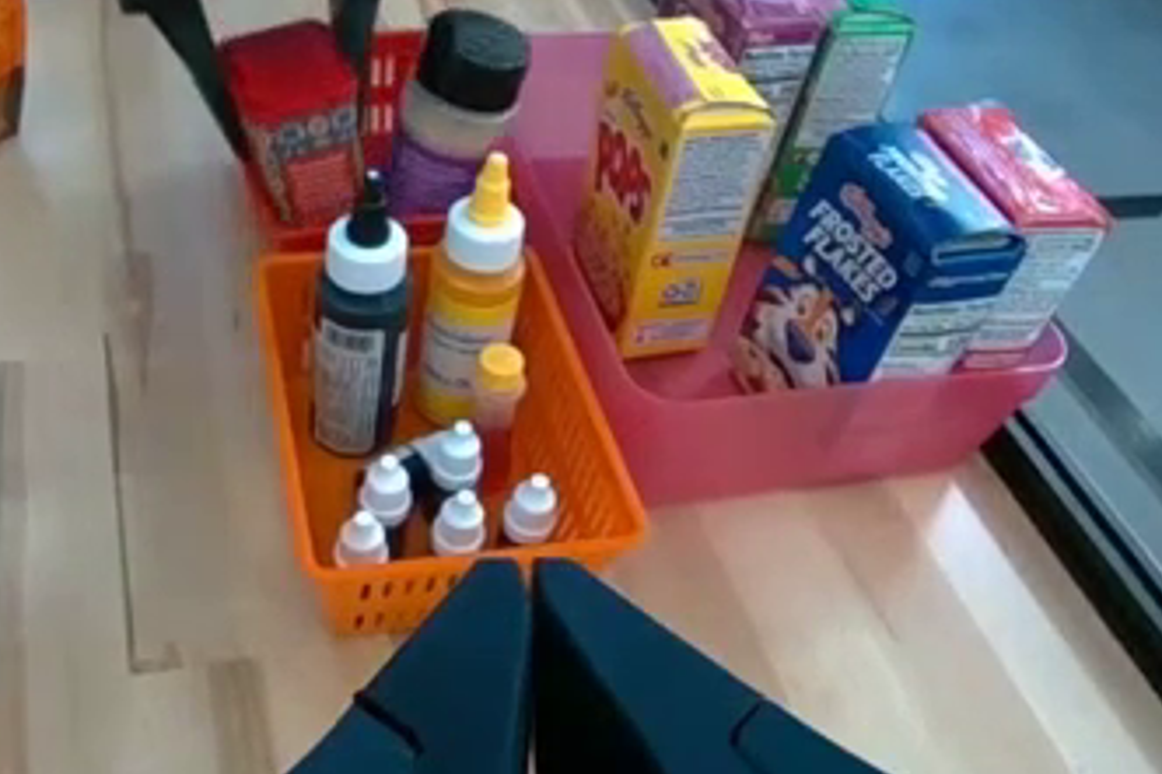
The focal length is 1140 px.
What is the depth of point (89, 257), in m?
0.512
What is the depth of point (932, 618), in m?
0.427
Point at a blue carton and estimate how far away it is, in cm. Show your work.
Location: (894, 260)
Edge pixels: (833, 383), (944, 160)
Apparent size = √((944 - 833)² + (383 - 160)²) = 249 px
Actual size ≈ 8.8 cm
Depth = focal length × actual size / apparent size = 1140 × 8.8 / 249 = 40.3 cm
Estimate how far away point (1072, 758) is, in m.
0.393
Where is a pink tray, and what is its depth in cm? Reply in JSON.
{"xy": [715, 443], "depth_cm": 42.2}
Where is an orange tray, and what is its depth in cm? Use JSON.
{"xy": [383, 600], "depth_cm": 37.2}
